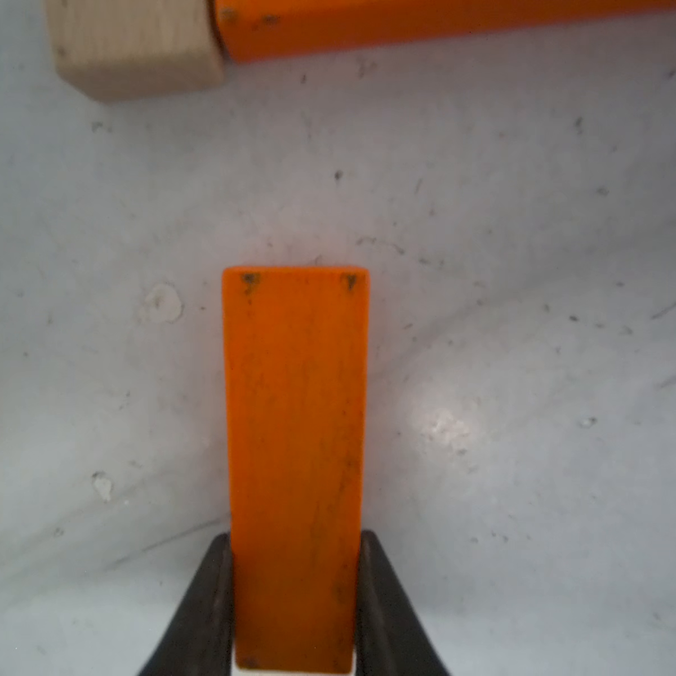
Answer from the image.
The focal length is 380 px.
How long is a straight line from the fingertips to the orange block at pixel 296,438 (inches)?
1.4
